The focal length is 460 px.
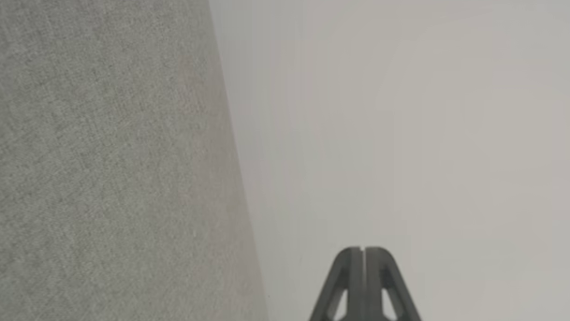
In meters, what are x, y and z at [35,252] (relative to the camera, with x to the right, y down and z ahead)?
(-0.093, 0.035, 0.188)

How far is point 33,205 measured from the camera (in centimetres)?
18.9

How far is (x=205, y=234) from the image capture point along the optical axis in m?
0.324

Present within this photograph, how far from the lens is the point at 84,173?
8.44 inches

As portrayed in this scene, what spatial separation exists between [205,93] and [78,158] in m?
0.139

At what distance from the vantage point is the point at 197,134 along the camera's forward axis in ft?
1.052

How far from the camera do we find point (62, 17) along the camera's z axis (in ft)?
0.683

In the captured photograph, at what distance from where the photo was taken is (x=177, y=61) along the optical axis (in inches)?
11.77

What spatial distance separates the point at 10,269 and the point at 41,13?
0.321ft

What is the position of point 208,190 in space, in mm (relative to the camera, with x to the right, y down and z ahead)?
(-51, 21, 330)

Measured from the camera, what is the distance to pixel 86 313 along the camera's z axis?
0.211 metres

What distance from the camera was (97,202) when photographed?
221 millimetres

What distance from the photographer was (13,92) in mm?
184

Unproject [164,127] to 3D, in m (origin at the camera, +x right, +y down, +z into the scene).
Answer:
(-0.067, -0.018, 0.278)
